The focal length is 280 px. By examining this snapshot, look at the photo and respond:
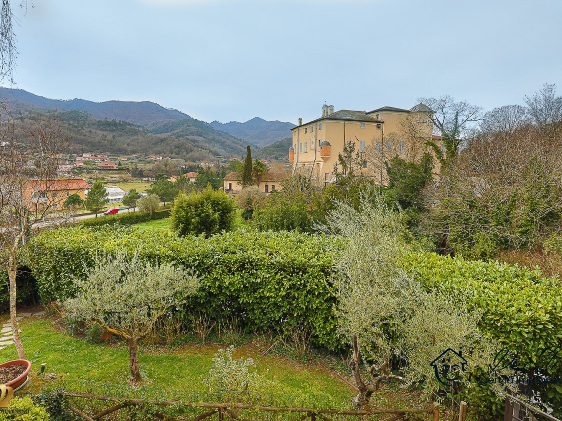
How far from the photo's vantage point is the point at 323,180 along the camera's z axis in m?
28.4

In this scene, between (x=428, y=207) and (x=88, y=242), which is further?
(x=428, y=207)

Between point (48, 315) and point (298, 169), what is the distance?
21.0 meters

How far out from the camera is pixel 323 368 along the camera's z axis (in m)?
4.78

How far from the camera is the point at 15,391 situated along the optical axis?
3159 mm

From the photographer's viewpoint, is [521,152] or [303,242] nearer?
[303,242]

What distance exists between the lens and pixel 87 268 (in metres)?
5.78

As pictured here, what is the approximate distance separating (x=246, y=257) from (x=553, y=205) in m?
11.3

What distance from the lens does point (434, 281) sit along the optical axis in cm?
400

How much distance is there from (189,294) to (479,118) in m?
24.7

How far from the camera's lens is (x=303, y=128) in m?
36.1

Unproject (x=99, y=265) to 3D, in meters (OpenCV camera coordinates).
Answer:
(-3.66, 1.11, 5.43)

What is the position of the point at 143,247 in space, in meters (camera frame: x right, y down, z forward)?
(-2.94, 0.80, 5.79)

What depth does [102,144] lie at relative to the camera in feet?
144

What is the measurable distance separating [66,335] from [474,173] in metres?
15.8

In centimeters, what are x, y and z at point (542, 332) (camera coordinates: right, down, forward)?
(287, 134, 314)

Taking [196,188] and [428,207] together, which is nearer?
[428,207]

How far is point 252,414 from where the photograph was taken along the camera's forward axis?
309 centimetres

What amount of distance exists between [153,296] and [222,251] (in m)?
1.75

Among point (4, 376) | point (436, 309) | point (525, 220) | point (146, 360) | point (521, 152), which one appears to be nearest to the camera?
point (436, 309)

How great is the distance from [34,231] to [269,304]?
6324 millimetres

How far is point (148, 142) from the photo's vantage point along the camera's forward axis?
61846mm

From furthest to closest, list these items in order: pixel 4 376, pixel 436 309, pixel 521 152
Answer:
pixel 521 152 > pixel 4 376 > pixel 436 309
